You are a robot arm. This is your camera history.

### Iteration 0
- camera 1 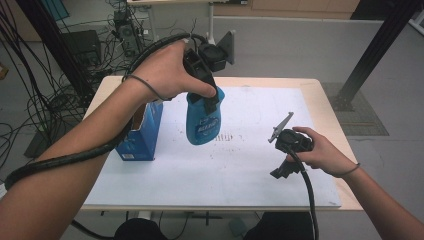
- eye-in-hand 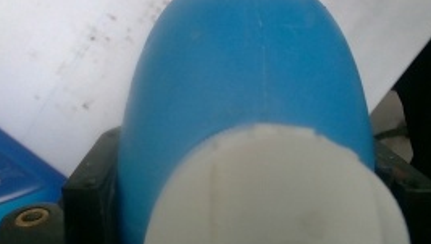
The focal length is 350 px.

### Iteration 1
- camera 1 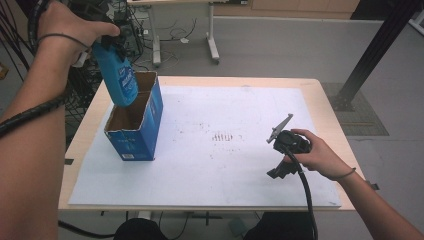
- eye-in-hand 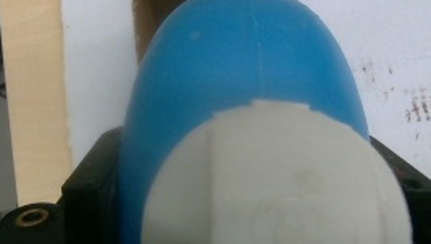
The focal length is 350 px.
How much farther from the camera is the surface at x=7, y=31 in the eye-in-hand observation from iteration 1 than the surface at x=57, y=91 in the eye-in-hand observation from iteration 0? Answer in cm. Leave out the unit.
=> 6.1
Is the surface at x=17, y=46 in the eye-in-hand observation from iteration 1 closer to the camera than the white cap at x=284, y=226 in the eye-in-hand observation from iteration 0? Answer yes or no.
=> no
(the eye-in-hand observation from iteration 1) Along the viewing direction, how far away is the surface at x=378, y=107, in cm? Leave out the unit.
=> 44.0
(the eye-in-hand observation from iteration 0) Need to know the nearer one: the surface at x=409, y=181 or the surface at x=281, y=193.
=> surface at x=281, y=193
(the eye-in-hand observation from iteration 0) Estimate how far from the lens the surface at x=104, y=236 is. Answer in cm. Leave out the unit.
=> 7.3
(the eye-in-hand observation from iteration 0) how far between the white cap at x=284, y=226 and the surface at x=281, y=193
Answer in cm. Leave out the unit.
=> 0.5
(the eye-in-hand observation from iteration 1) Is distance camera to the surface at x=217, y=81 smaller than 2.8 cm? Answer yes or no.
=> no
